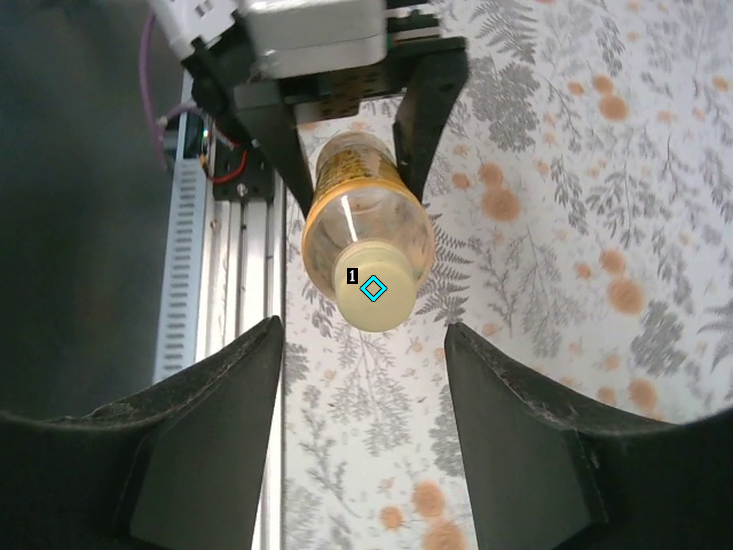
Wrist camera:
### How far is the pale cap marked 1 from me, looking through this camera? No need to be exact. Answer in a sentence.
Relative to the camera, the pale cap marked 1 sits at a depth of 16 cm.

